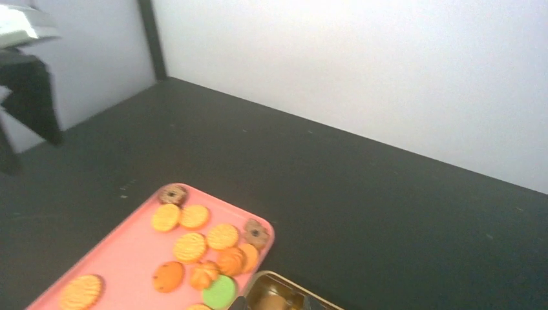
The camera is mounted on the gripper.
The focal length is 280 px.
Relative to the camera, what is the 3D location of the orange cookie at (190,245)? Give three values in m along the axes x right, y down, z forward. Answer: (-0.117, 0.132, 0.409)
